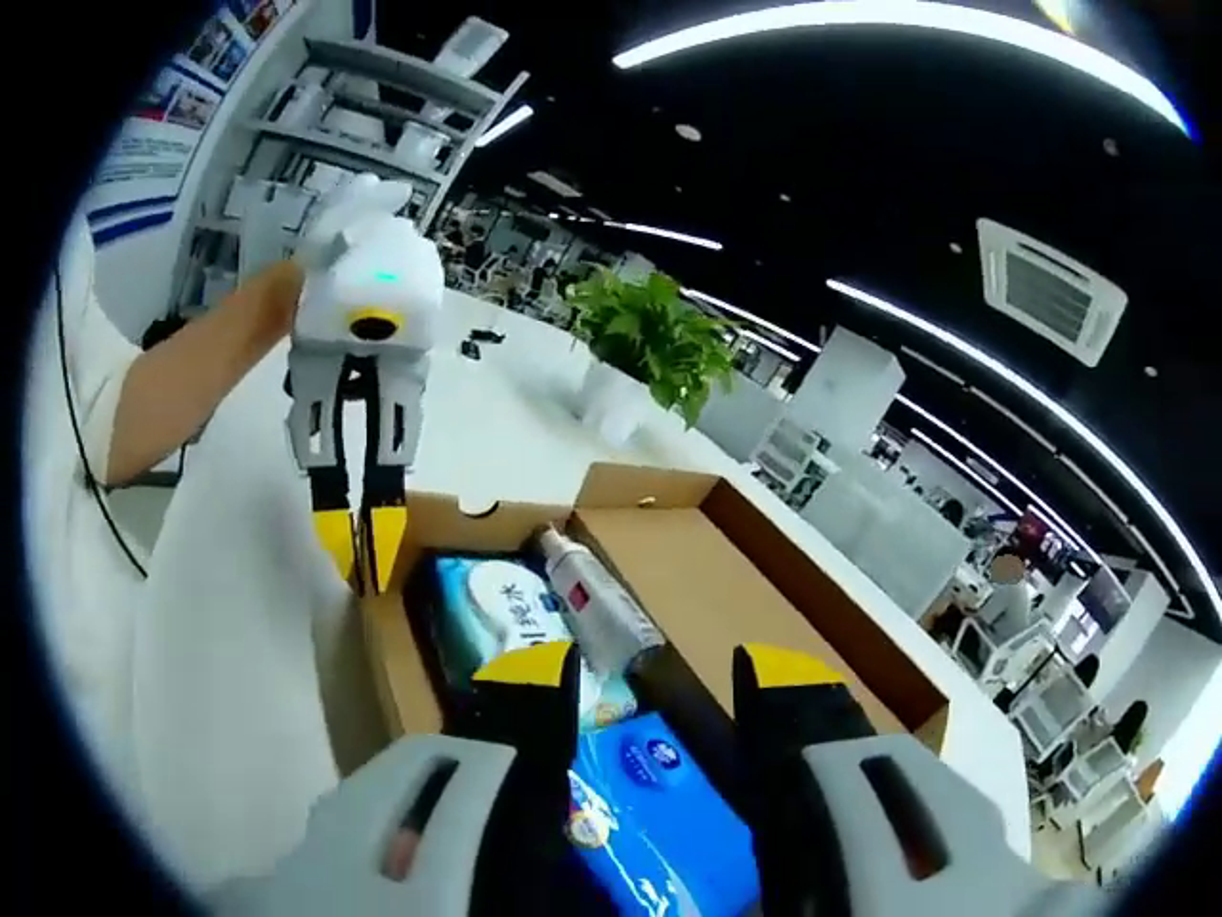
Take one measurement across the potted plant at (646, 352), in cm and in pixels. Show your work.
Physical span ≈ 25.0 cm
Edges: (595, 358), (728, 344)
Apparent span = √((728 - 595)² + (358 - 344)²) = 134 px
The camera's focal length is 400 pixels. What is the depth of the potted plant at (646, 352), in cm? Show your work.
Depth = focal length × physical span / apparent span = 400 × 25.0 / 134 = 74.6 cm
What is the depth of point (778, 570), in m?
0.329
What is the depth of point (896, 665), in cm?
24.2
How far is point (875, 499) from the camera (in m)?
0.984
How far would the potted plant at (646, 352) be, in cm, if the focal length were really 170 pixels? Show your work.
Depth = focal length × physical span / apparent span = 170 × 25.0 / 134 = 31.7 cm
